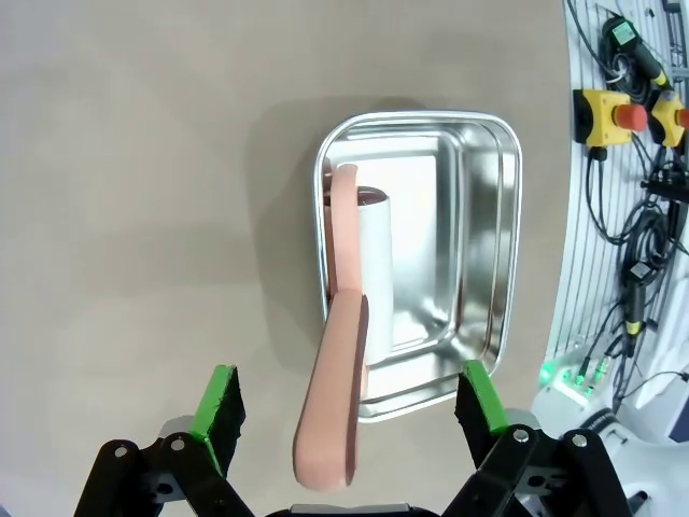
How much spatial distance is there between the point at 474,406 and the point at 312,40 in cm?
20.9

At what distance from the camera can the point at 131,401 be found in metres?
0.239

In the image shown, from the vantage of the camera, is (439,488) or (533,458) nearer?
(533,458)

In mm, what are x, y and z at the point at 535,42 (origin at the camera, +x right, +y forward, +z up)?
(153, 250, 177)

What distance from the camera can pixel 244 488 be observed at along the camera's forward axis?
0.297 m

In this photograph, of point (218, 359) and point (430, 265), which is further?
point (430, 265)

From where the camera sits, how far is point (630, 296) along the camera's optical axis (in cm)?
59.1

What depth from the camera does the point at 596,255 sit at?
564 millimetres

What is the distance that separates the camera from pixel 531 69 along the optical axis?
10.10 inches

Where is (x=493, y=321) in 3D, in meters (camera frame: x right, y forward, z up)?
(0.105, 0.260, -0.040)

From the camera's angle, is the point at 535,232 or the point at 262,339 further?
the point at 535,232

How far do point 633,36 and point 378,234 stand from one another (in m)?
0.548

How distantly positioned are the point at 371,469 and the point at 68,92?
384 millimetres

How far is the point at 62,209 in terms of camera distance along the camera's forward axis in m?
0.188

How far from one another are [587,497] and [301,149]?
21.7 cm

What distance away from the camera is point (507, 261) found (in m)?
0.238

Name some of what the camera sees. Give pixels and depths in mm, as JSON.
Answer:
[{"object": "handle", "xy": [339, 432], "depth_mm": 109}]

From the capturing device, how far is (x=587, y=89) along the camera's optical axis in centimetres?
42.5
